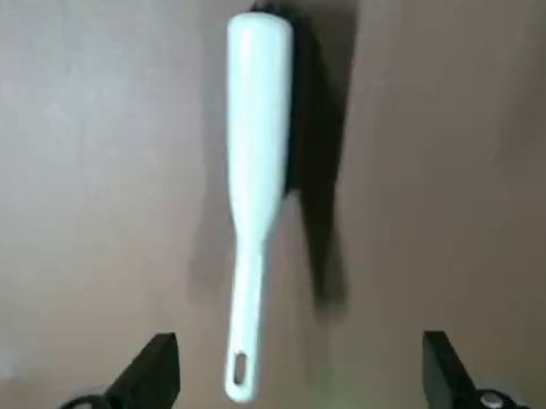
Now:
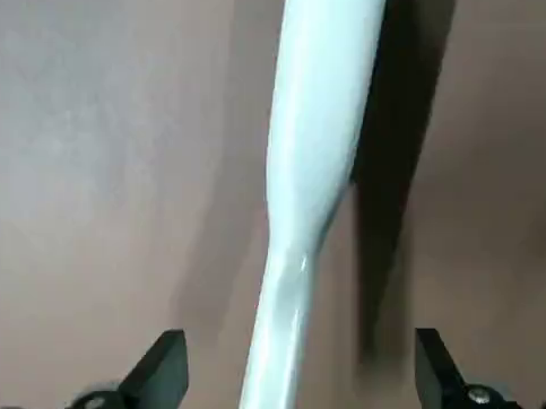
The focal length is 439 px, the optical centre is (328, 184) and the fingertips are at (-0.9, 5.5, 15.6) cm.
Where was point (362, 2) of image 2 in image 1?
[274, 108]
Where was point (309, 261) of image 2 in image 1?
[262, 259]
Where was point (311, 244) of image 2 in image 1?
[263, 248]
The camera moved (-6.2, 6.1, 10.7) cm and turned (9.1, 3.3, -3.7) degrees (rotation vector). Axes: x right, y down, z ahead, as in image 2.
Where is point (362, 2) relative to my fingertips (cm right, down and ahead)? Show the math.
Same point in image 1: (274, 108)
Lens distortion: small
With the camera's turn undone = (274, 108) rotated by (-9.1, -3.3, 3.7) degrees = (252, 174)
Parallax in y = 174 − 2 = 172 px
Pixels from centre = 174 − 184 = -10 px
Depth = (focal length × move down − pixels from centre × move ahead) / parallax = (439 × 6.1 − (-10) × 10.7) / 172 = (2677.9 − (-107)) / 172 = 2784.9 / 172 = 16.2 cm
Right of the camera = (x − centre x) × depth / focal length = (362 − 328) × 16.2 / 439 = 1.3 cm
Down from the camera = (y − centre y) × depth / focal length = (2 − 184) × 16.2 / 439 = -6.7 cm
Offset = (right, down, depth) − fingertips = (1.3, -6.7, 16.2) − (-0.9, 5.5, 15.6) = (2.2, -12.2, 0.6) cm
If I closed now, would that point be between the fingertips? no
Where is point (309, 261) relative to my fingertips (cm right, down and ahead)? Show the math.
Same point in image 1: (262, 259)
Lens distortion: small
With the camera's turn undone = (262, 259) rotated by (-9.1, -3.3, 3.7) degrees = (225, 329)
Parallax in x = 225 − 309 = -84 px
Pixels from centre = 225 − 328 = -103 px
Depth = (focal length × move right − pixels from centre × move ahead) / parallax = (439 × (-6.2) − (-103) × 10.7) / (-84) = (-2721.8 − (-1102.1)) / (-84) = -1619.7 / (-84) = 19.3 cm
Right of the camera = (x − centre x) × depth / focal length = (309 − 328) × 19.3 / 439 = -0.8 cm
Down from the camera = (y − centre y) × depth / focal length = (261 − 184) × 19.3 / 439 = 3.4 cm
Offset = (right, down, depth) − fingertips = (-0.8, 3.4, 19.3) − (-0.9, 5.5, 15.6) = (0.1, -2.1, 3.7) cm
If I closed now, would that point be between the fingertips? no
